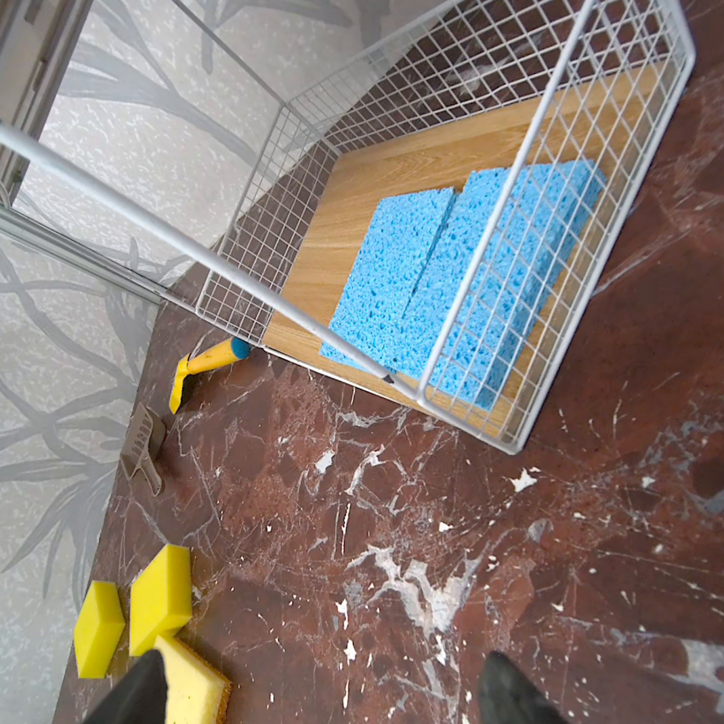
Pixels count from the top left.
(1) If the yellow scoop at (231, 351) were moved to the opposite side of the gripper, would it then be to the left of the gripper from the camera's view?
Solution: No.
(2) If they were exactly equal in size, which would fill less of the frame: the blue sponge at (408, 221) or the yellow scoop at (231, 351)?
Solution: The yellow scoop.
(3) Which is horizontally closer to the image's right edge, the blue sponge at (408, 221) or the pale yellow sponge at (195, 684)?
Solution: The blue sponge.
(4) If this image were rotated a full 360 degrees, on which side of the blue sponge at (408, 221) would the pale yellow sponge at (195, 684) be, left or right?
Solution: Left.
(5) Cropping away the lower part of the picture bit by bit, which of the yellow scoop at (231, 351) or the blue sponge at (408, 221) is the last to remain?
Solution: The blue sponge.
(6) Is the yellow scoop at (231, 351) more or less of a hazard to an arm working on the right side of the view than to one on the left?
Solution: Less.
